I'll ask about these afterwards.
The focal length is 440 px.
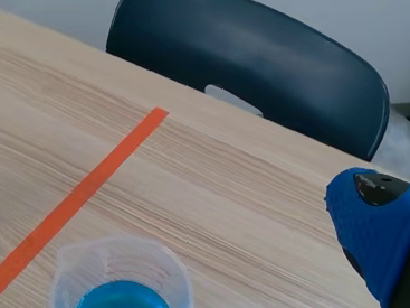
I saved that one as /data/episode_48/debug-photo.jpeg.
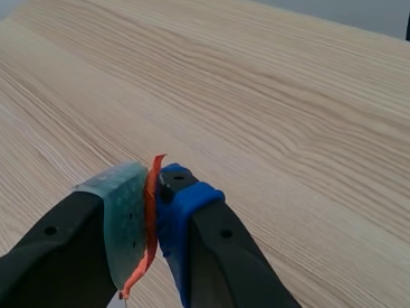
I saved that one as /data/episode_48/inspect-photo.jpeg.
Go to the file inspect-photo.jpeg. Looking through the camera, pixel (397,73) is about 35 centimeters away.
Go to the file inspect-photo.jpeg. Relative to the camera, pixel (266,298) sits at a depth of 7 centimeters.
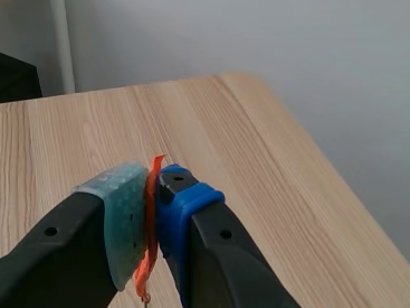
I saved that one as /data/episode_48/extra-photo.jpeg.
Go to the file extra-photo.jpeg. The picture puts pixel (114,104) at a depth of 68 centimeters.
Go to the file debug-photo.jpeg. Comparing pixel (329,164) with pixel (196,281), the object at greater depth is pixel (329,164).
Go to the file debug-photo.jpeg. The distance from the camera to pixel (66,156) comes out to 48 centimeters.
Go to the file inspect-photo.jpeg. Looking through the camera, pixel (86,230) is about 9 centimeters away.
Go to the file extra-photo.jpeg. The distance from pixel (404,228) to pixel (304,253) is 65 centimeters.
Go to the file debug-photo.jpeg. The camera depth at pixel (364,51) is 162 centimeters.
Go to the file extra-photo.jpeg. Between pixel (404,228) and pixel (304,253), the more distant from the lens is pixel (404,228).
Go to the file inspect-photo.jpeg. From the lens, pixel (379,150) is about 31 centimeters away.
